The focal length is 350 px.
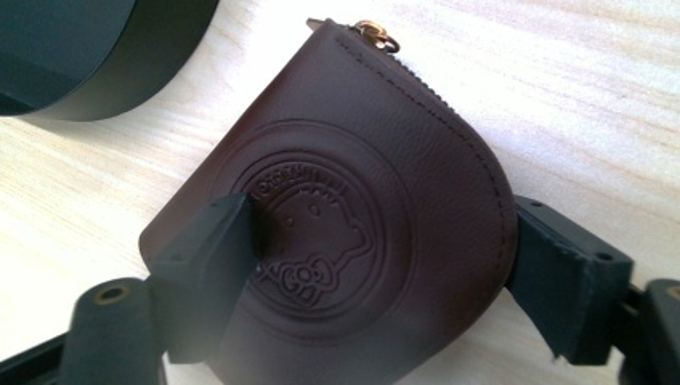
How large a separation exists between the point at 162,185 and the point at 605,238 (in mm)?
155

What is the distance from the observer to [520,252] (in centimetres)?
7.8

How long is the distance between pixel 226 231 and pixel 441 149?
52 millimetres

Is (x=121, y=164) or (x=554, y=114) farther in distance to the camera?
(x=121, y=164)

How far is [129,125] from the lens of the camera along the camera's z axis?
0.141 m

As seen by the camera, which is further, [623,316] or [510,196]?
[510,196]

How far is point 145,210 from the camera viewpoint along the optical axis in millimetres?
144

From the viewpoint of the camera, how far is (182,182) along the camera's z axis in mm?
137

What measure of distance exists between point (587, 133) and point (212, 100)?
124mm

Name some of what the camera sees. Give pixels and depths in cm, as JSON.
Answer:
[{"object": "brown leather coin pouch", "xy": [353, 233], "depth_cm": 9.2}]

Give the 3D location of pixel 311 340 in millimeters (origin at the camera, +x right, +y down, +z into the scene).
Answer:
(-8, 43, 101)

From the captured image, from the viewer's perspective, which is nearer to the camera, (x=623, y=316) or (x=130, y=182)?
(x=623, y=316)

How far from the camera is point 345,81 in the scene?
0.283ft

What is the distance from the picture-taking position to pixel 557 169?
4.02 inches

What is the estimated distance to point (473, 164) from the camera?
0.270 feet

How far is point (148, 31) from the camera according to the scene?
0.356ft

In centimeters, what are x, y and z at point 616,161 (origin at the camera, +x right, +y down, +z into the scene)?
(7.8, -0.9, 9.8)
